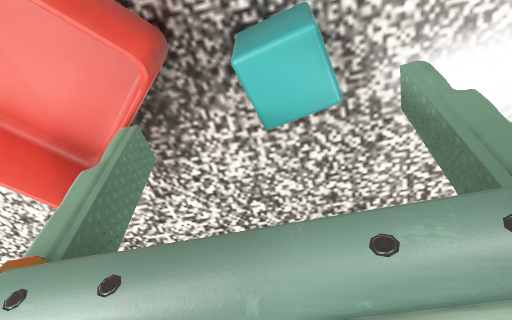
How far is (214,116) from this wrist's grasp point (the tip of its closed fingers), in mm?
68

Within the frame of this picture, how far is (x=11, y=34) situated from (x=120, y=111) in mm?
64

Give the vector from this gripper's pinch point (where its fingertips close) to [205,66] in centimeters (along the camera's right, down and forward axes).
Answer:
(-3.2, -3.3, 4.2)

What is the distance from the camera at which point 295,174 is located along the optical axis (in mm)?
238

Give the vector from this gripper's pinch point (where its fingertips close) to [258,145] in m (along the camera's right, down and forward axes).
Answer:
(-0.003, 0.009, 0.073)

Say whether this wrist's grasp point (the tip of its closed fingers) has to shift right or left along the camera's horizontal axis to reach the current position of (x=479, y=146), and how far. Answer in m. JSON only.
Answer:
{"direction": "right", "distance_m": 0.052}

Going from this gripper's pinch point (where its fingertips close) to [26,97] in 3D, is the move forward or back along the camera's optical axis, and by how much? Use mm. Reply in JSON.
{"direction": "forward", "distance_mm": 52}

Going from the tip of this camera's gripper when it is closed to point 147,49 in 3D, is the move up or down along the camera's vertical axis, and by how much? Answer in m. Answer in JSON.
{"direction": "up", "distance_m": 0.031}

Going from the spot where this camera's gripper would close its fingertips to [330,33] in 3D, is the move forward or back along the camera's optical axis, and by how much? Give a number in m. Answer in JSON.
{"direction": "forward", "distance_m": 0.030}

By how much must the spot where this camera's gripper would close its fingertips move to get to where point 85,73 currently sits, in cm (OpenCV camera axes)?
(-9.8, -2.9, 4.2)

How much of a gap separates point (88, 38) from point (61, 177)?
8.5 cm

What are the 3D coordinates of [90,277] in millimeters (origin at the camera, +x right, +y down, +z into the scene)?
(-33, 23, 69)

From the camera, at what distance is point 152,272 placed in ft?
0.217

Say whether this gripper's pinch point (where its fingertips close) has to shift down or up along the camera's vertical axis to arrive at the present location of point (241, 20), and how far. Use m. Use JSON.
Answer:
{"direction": "up", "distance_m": 0.052}

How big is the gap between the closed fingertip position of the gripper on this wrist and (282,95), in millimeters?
15

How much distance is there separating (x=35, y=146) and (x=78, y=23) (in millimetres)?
112

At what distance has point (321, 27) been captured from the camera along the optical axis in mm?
180

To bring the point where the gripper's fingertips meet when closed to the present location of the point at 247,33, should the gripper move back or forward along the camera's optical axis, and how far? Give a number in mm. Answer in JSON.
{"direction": "forward", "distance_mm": 19}

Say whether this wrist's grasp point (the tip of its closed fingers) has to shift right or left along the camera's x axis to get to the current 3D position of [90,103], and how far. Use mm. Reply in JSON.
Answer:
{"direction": "left", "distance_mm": 101}

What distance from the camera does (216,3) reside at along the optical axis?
174 millimetres
